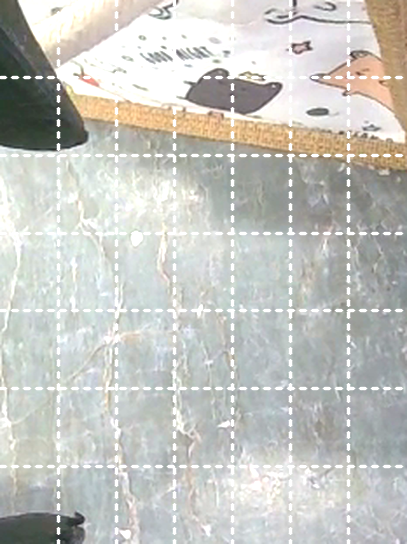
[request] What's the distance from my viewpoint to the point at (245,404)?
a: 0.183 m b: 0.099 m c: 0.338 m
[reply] c
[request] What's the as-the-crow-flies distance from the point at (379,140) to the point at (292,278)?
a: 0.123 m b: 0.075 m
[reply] b
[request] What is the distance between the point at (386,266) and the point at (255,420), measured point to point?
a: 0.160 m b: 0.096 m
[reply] b
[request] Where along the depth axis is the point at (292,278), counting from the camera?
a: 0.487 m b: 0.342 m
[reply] b
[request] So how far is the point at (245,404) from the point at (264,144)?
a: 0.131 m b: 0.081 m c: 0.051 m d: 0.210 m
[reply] a
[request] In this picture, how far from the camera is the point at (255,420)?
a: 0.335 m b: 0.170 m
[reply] a
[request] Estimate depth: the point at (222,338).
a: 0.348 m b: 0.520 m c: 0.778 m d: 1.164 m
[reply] a
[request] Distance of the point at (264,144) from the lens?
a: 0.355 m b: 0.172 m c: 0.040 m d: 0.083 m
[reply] a
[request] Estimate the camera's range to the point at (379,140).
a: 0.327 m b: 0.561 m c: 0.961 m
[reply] a
